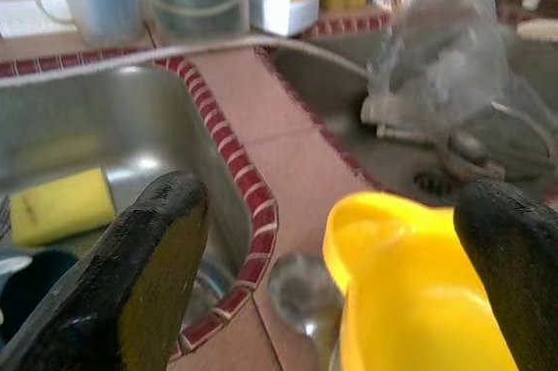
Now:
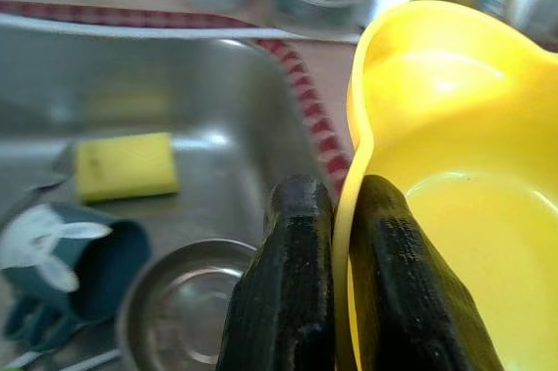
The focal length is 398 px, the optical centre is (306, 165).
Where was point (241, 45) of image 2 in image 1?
[141, 69]
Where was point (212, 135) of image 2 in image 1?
[143, 161]
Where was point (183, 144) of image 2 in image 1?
[117, 175]
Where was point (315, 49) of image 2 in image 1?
[212, 57]
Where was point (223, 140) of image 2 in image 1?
[154, 164]
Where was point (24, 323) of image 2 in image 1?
out of view
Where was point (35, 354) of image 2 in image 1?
out of view
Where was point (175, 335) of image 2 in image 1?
hidden
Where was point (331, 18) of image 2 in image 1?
[218, 25]
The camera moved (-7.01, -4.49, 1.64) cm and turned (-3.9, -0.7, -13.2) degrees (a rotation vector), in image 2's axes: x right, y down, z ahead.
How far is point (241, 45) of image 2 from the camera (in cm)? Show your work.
Match in image 1: (141, 69)
Lens distortion: small
Without the rotation = (141, 69) rotated by (3.9, 0.7, 13.2) degrees = (173, 5)
Parallax in x = 173 - 241 = -68 px
Pixels from centre = 173 - 306 = -133 px
Depth = (focal length * move right - pixels from centre * move ahead) / parallax = (398 * (-7.01) - (-133) * 1.64) / (-68) = (-2789.98 - (-218.12)) / (-68) = -2571.86 / (-68) = 37.8 cm
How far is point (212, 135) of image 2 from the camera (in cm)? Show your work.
Match in image 1: (143, 161)
Lens distortion: small
Without the rotation = (143, 161) rotated by (3.9, 0.7, 13.2) degrees = (156, 97)
Parallax in x = 156 - 212 = -56 px
Pixels from centre = 156 - 306 = -150 px
Depth = (focal length * move right - pixels from centre * move ahead) / parallax = (398 * (-7.01) - (-150) * 1.64) / (-56) = (-2789.98 - (-246)) / (-56) = -2543.98 / (-56) = 45.4 cm
